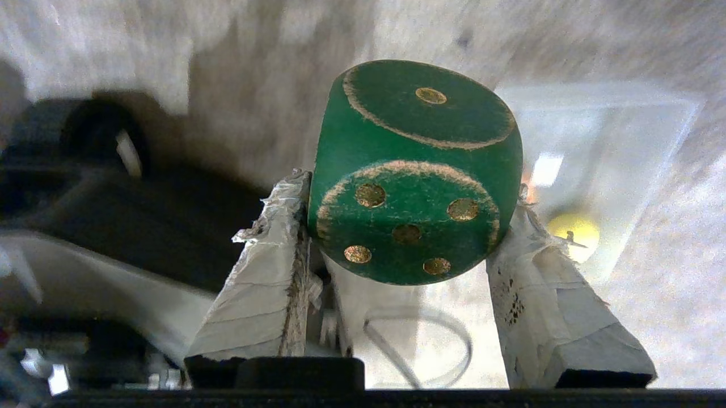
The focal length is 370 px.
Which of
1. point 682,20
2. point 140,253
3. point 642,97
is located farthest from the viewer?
point 642,97

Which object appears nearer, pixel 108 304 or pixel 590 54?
pixel 108 304

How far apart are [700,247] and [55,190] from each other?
79.6 centimetres

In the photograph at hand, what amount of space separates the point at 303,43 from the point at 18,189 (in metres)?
0.28

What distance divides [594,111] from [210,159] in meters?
0.47

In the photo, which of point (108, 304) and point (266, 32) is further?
point (266, 32)

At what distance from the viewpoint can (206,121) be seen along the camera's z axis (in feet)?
1.46

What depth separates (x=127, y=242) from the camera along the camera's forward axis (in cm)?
27.0

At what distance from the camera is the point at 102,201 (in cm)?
27.7

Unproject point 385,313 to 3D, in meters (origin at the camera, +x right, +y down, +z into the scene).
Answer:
(0.040, 0.191, 0.672)

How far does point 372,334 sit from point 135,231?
52.8cm

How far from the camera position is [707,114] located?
417 mm

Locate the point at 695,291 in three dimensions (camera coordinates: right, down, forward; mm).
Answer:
(556, 138, 610)

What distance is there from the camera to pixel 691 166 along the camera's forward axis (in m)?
0.46

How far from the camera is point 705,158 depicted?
45.3 cm

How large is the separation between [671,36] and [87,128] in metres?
0.60

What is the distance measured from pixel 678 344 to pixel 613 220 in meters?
0.48

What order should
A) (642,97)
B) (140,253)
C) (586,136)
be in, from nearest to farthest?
(140,253) → (642,97) → (586,136)

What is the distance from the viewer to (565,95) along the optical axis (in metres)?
0.41

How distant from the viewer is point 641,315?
656 millimetres

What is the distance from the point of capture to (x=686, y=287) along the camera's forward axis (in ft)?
1.98

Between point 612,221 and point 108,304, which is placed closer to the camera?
point 108,304

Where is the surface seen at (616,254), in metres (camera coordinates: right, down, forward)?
(0.322, 0.058, 0.464)
